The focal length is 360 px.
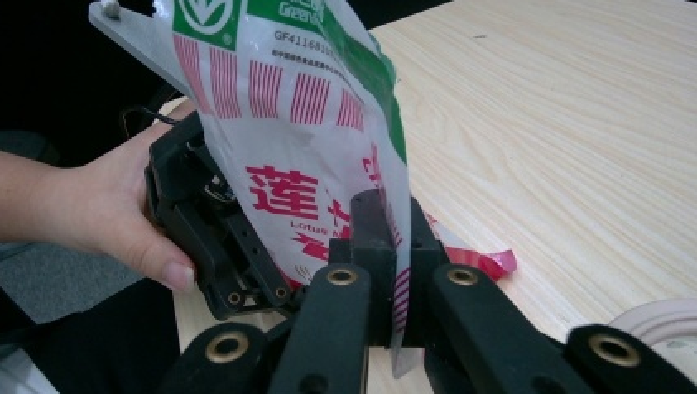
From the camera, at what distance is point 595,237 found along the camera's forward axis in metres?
0.22

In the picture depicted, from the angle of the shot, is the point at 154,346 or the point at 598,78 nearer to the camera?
the point at 154,346

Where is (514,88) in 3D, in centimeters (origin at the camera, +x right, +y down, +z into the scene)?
(15.7, -10.3, 34.0)

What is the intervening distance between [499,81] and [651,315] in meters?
0.29

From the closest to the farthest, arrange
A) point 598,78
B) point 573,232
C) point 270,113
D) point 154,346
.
point 270,113 < point 573,232 < point 154,346 < point 598,78

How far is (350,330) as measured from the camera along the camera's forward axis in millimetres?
56

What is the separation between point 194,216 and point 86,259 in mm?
1218

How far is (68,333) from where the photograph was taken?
310mm

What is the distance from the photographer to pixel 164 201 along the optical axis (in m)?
0.16

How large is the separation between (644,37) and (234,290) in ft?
1.51

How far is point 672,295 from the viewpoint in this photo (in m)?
0.19

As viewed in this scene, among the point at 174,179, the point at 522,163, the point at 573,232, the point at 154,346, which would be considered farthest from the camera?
the point at 154,346

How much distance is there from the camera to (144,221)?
0.18 metres

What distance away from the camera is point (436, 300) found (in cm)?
7.0

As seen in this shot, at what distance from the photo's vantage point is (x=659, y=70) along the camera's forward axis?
1.071 ft

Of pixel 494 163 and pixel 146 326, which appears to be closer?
pixel 494 163

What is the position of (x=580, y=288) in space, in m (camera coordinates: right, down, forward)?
(0.131, 0.052, 0.202)

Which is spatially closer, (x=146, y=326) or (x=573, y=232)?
(x=573, y=232)

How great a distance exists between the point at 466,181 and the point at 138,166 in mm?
215

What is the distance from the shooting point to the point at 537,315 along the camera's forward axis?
196mm

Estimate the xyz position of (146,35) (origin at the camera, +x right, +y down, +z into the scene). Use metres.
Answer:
(-0.069, -0.055, 0.122)

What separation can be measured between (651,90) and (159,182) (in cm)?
38.9

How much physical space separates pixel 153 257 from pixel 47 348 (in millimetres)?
226
